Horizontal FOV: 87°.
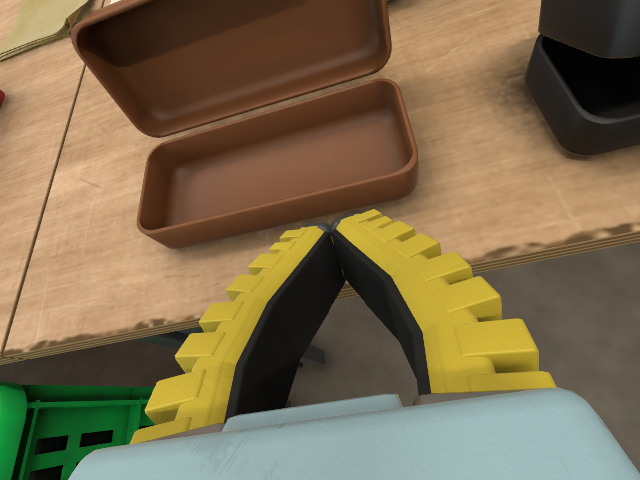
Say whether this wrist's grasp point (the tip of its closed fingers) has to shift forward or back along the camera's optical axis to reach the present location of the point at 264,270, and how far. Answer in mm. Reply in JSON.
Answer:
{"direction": "back", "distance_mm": 26}

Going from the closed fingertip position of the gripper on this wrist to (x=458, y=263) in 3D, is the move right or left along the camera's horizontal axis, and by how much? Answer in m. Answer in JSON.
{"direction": "right", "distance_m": 0.028}

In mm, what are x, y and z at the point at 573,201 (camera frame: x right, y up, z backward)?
(132, 20, -175)

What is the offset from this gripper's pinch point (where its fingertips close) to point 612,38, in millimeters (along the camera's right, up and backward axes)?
(109, 85, 7)

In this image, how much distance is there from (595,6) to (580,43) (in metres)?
0.016

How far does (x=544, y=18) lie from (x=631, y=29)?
55 millimetres

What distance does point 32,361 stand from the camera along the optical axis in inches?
46.00

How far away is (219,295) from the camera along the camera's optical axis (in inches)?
8.21

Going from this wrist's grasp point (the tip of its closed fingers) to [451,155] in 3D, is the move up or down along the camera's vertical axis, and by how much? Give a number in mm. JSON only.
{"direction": "up", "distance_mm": 56}

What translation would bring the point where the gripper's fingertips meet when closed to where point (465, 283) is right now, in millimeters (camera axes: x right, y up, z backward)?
(27, -6, 61)

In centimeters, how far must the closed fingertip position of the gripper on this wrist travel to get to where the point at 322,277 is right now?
1.9

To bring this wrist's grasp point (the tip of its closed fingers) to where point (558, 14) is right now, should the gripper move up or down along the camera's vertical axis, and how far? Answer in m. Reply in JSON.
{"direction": "up", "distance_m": 0.112}

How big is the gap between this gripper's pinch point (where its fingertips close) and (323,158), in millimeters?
105

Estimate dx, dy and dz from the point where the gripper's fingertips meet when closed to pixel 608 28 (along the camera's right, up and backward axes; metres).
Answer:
(0.107, 0.089, 0.007)

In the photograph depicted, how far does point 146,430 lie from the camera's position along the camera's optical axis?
0.230 ft

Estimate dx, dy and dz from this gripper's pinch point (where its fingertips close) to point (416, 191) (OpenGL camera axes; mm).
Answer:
(50, 34, -61)

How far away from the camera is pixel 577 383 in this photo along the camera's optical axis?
2.437ft

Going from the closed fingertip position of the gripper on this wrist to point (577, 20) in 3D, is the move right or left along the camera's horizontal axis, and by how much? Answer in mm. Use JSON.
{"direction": "right", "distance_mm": 106}

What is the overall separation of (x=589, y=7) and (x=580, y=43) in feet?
0.046

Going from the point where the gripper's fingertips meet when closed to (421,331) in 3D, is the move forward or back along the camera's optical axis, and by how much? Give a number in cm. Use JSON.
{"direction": "back", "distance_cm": 6.6}
